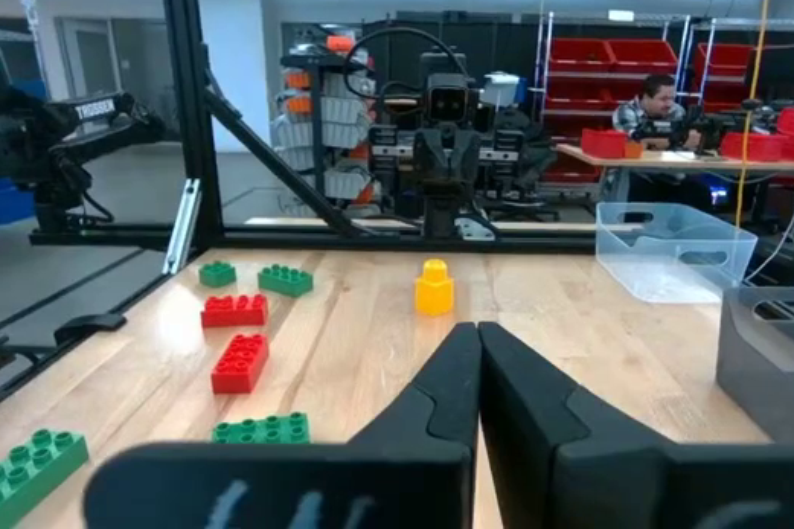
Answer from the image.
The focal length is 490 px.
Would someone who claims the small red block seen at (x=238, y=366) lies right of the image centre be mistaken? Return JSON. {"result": "yes"}
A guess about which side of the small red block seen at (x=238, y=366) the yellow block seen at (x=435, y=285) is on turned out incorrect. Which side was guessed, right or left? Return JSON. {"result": "left"}
